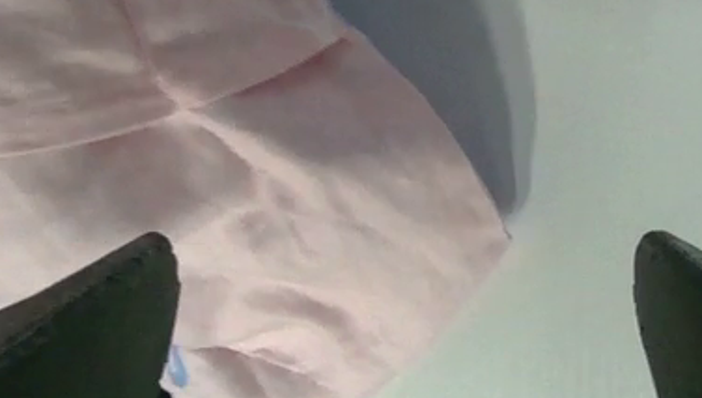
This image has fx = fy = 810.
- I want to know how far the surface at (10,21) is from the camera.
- 6.5 in
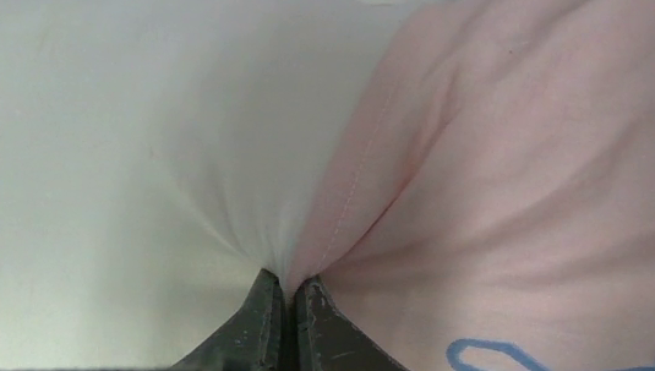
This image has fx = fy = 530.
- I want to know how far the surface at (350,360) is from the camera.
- 3.1 in
